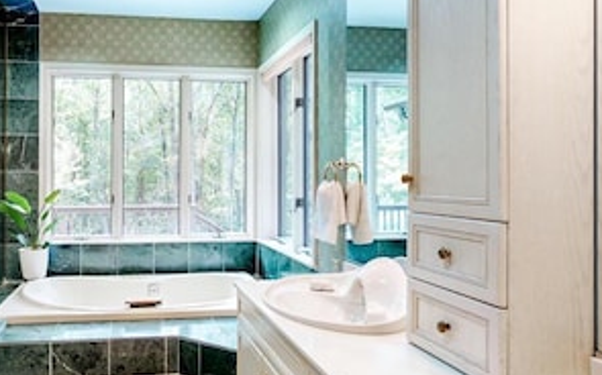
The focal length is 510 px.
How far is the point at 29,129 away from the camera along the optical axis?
365 centimetres

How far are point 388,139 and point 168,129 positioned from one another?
2.32 meters

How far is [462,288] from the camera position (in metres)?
1.33

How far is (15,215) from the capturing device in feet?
11.4

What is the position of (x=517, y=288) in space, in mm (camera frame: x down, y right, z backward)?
(214, 444, -1218)

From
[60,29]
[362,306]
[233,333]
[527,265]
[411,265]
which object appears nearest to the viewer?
[527,265]

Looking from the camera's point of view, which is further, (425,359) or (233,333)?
(233,333)

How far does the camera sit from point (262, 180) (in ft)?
13.5

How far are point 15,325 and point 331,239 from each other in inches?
72.0

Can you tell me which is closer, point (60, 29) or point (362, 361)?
point (362, 361)

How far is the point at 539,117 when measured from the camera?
1.23 m

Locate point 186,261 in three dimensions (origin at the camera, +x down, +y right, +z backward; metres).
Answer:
(0.59, -0.94, -3.99)

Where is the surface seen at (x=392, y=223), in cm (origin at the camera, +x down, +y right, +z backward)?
(15, 37, -235)

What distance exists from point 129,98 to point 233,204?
4.02ft

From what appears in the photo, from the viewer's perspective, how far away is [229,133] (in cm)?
422

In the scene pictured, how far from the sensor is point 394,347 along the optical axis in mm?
1523

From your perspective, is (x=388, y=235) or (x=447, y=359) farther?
(x=388, y=235)

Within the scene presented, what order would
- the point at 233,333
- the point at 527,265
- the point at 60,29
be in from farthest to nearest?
the point at 60,29 → the point at 233,333 → the point at 527,265

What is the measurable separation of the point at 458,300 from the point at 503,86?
20.3 inches

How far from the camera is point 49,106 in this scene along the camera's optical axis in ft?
12.2

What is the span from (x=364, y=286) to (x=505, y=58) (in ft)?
3.34

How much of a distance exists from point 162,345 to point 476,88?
2064 millimetres

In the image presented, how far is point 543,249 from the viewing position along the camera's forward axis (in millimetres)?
1238
